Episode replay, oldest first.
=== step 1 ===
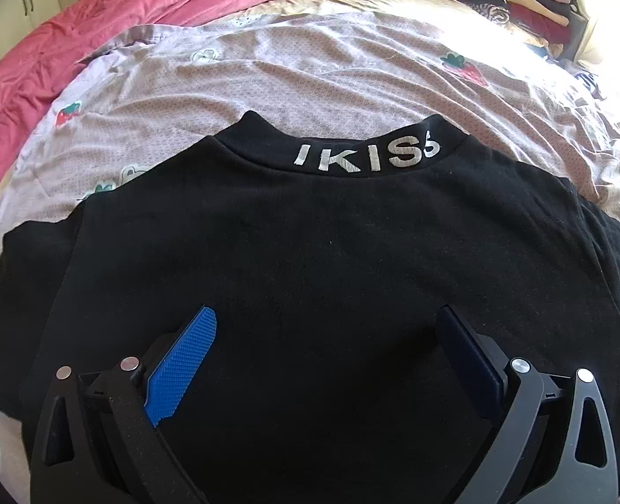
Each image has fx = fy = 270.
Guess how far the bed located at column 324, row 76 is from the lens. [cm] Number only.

20.8

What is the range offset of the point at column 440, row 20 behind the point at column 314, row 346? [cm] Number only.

30.2

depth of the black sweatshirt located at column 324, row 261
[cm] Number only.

12.1

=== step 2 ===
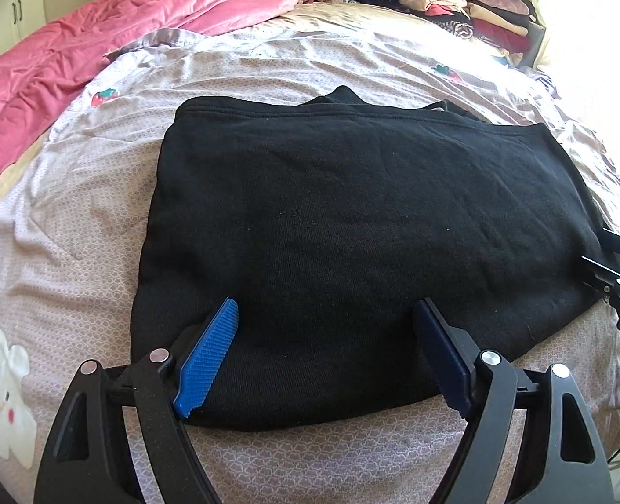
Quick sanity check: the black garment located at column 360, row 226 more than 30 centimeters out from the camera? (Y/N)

N.

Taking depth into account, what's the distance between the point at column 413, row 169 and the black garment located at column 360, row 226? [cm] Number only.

6.3

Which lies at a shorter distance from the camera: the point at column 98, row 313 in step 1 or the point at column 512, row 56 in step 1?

point at column 98, row 313 in step 1

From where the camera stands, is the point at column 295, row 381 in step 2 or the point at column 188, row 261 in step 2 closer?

point at column 295, row 381 in step 2

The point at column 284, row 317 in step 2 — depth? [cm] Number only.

10.5

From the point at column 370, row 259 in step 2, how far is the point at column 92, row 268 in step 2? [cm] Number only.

16.8

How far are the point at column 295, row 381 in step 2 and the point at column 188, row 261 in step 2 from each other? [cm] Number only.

7.0

